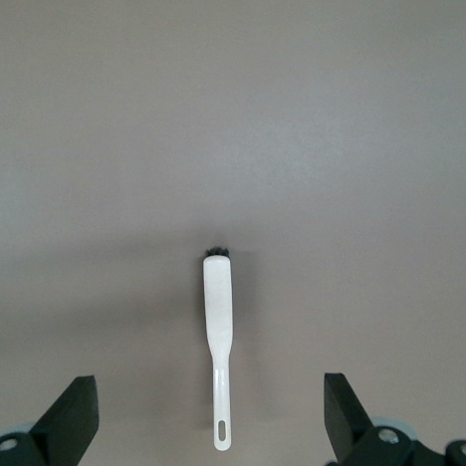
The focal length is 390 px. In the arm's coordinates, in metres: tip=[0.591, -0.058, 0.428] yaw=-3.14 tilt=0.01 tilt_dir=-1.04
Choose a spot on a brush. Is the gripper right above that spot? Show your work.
Brush: at (217, 269)
Spot straight below the gripper: (227, 248)
Offset right in the image ≈ -0.014 m
Offset up in the image ≈ -0.023 m
Image right, in the arm's axes = (cos(yaw), sin(yaw)) = (cos(-3.14), sin(-3.14)) = (-1.000, -0.002)
Image up, in the arm's axes = (-sin(yaw), cos(yaw)) = (0.002, -1.000)
Move = offset right · image right + offset up · image up = -0.014 · (-1.000, -0.002) + (-0.023) · (0.002, -1.000) = (0.014, 0.023) m
New position = tip + move = (0.591, -0.058) + (0.014, 0.023) = (0.605, -0.035) m
Length of the move = √(0.014² + 0.023²) = 0.027 m
Lined up (within 0.02 m)? 0.027 ≥ 0.02, so no
